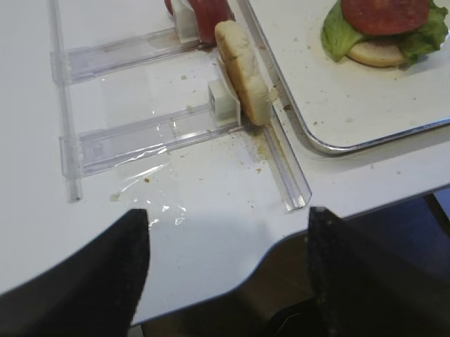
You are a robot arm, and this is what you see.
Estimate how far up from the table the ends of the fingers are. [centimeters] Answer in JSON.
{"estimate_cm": 14.3}
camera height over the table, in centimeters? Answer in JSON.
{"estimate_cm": 26.4}
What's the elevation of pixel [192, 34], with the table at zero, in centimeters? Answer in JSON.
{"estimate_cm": 1.8}
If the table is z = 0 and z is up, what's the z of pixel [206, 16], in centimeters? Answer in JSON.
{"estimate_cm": 4.4}
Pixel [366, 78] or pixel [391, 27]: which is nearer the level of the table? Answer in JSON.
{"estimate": "pixel [366, 78]"}
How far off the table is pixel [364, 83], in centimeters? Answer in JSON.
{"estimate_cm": 0.0}
